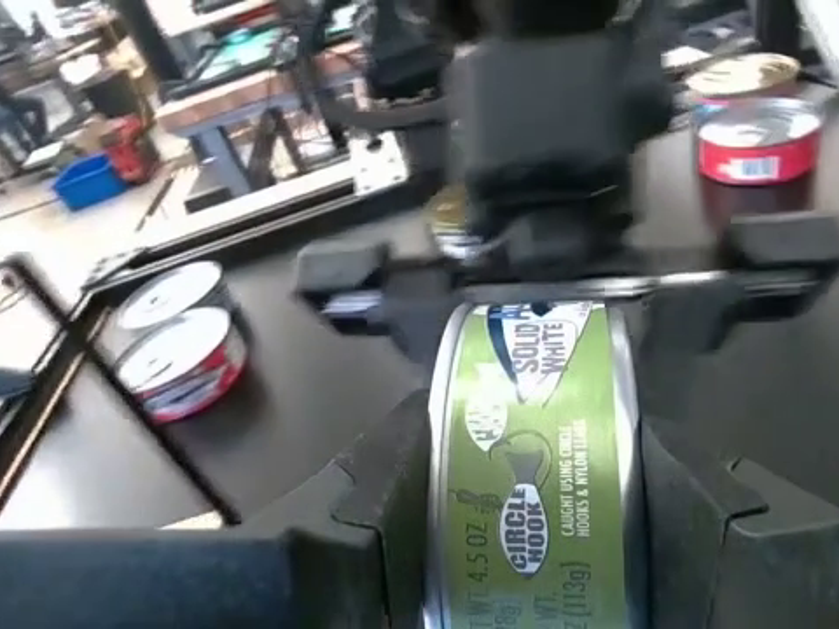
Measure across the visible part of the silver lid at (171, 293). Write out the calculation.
Physical size ≈ 9.0 cm
Edge pixels: (118, 320), (221, 268)
Size in pixels = √((221 − 118)² + (320 − 268)²) = 115 px
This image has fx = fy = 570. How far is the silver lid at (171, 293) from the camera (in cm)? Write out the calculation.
Depth = focal length × physical size / size in pixels = 570 × 9.0 / 115 = 44.6 cm
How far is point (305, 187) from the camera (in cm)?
63.7
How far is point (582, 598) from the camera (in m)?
0.081
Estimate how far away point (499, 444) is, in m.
0.087
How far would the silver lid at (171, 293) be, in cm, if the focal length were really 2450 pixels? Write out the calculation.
Depth = focal length × physical size / size in pixels = 2450 × 9.0 / 115 = 191.7 cm
